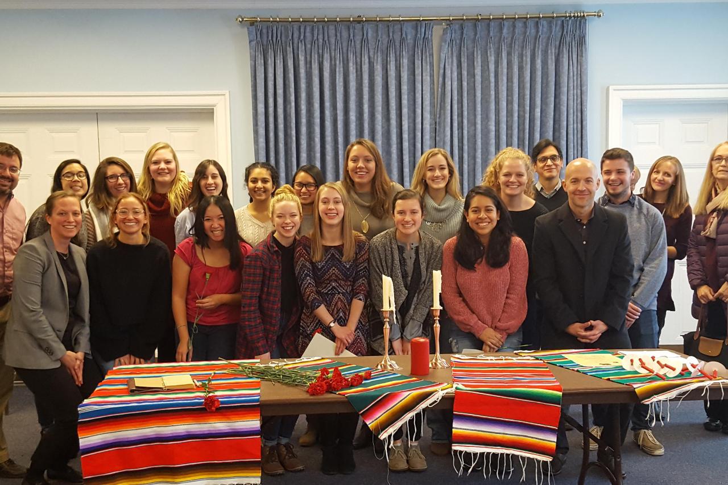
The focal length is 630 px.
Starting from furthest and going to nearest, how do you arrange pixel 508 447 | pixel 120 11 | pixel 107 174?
pixel 120 11, pixel 107 174, pixel 508 447

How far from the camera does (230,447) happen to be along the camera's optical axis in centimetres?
201

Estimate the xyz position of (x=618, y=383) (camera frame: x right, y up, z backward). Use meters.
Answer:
(0.88, -0.49, -2.16)

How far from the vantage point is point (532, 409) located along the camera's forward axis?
6.82ft

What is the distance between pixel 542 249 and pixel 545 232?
0.26ft

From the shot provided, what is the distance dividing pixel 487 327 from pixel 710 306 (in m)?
1.37

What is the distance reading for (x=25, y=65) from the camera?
4789mm

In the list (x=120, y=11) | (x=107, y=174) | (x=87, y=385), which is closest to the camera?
(x=87, y=385)

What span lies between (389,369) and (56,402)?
4.81 ft

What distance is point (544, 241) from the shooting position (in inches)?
117

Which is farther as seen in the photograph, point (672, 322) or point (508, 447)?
point (672, 322)

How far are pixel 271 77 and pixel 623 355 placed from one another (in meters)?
3.40

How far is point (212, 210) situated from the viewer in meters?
2.99

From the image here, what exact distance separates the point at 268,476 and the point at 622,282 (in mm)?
1876

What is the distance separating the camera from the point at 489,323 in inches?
114

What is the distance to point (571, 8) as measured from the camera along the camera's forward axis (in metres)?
5.00

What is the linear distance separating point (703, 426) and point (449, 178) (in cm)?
205

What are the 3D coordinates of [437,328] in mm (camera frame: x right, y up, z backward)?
(278, -325, -2363)

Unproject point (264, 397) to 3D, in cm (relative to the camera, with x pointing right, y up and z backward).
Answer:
(-33, -51, -206)

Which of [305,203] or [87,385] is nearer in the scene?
[87,385]

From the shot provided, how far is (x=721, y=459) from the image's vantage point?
3.12 m

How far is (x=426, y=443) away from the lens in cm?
332

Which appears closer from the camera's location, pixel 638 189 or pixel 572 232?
pixel 572 232
